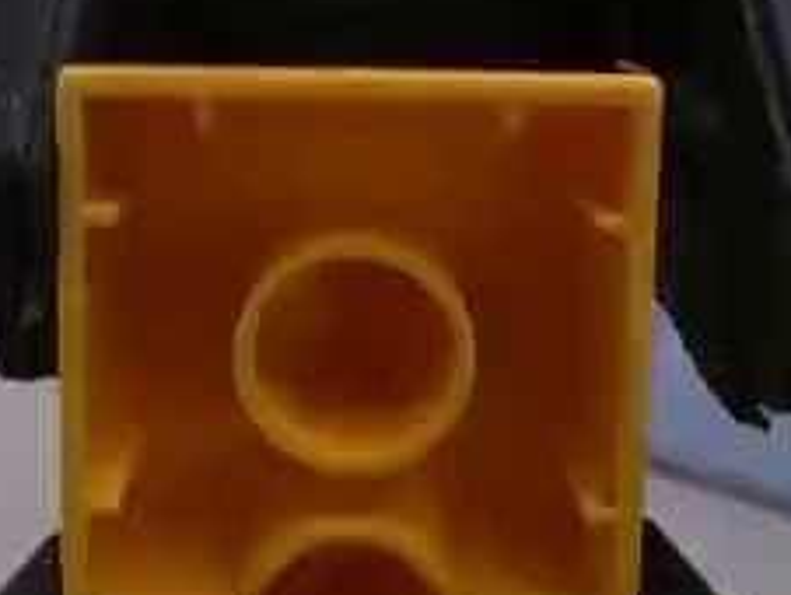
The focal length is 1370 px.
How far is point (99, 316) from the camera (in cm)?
7.3
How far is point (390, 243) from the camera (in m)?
0.07
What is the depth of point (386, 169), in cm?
7.3
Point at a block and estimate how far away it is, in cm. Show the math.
Location: (365, 491)
Opposite edges: (64, 497), (642, 497)
Size in the image = 642 - 64 = 578 px
Real size ~ 3.1 cm
Depth = focal length * real size / size in the image = 1370 * 3.1 / 578 = 7.3 cm
